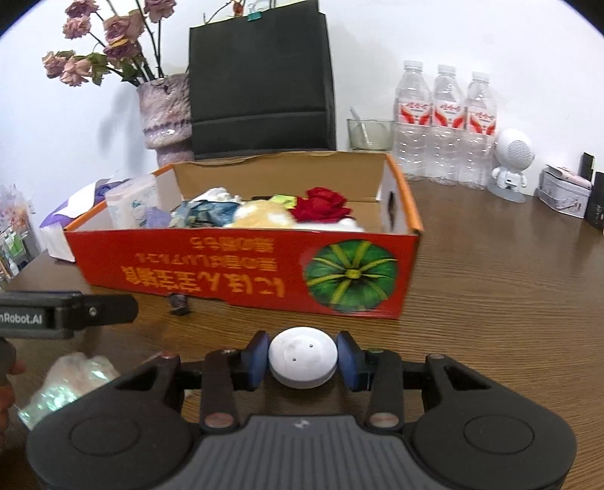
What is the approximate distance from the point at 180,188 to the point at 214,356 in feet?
1.291

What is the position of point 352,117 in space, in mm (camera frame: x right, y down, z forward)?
(93, -293, 468)

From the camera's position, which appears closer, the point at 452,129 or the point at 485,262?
the point at 485,262

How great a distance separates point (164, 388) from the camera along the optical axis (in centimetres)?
6.7

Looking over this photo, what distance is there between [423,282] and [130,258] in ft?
0.816

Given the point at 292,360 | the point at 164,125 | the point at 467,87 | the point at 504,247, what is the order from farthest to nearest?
the point at 164,125, the point at 467,87, the point at 504,247, the point at 292,360

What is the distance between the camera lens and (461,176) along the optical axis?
0.441m

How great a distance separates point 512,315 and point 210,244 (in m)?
0.239

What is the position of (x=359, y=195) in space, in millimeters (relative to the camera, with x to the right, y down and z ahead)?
(76, -103, 363)

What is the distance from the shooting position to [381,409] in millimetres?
60

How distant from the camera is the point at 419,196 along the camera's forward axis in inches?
15.58

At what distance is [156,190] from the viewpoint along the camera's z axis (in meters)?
0.288

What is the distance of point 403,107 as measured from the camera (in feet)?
1.271

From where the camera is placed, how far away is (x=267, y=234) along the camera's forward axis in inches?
6.49

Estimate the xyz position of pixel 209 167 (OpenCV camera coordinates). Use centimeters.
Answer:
(-13.8, -15.5, 37.9)

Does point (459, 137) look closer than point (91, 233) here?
No

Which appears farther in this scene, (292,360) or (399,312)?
(399,312)

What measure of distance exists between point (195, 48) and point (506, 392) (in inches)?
22.62

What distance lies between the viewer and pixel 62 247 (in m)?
0.286

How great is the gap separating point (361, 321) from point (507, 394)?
0.138 meters

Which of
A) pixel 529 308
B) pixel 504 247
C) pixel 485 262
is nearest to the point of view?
pixel 529 308

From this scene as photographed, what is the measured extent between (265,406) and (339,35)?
568 mm

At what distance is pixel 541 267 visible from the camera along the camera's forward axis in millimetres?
229
